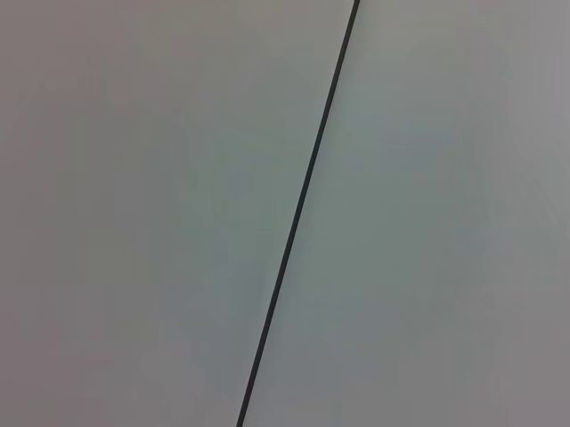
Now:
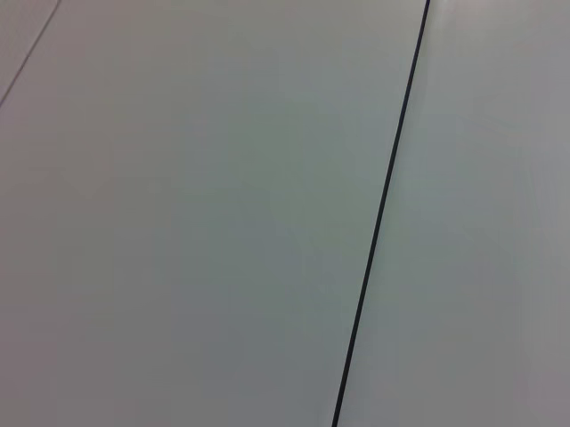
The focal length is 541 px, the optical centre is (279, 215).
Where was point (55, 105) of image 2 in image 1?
out of view
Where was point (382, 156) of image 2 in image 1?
out of view
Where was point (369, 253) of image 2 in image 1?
[324, 99]
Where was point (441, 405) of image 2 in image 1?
[392, 262]
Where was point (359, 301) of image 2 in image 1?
[310, 153]
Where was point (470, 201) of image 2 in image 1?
[443, 41]
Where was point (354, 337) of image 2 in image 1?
[303, 192]
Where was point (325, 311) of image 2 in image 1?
[271, 163]
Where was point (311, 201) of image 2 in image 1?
[259, 37]
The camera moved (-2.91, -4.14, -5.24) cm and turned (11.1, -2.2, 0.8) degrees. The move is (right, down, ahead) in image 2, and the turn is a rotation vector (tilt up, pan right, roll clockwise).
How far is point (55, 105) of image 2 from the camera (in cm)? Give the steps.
Same point in image 1: out of view, so can't triangulate
Estimated depth ≈ 52.4 cm
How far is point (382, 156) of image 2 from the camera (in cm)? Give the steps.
Same point in image 1: out of view, so can't triangulate
Estimated depth ≈ 51.7 cm
